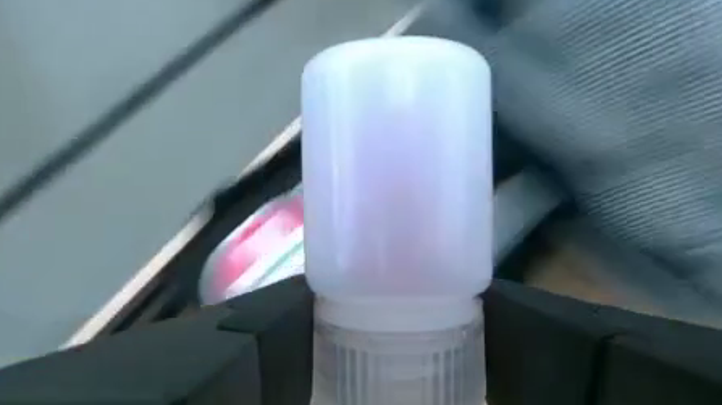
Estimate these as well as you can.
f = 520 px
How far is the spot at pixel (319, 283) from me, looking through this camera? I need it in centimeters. 10 centimeters.
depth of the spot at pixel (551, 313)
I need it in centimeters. 8 centimeters.
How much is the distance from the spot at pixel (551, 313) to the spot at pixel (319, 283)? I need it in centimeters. 4 centimeters.
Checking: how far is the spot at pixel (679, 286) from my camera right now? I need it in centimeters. 28 centimeters.
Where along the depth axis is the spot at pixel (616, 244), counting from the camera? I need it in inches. 11 inches.
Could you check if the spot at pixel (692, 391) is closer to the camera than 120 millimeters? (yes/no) Yes.
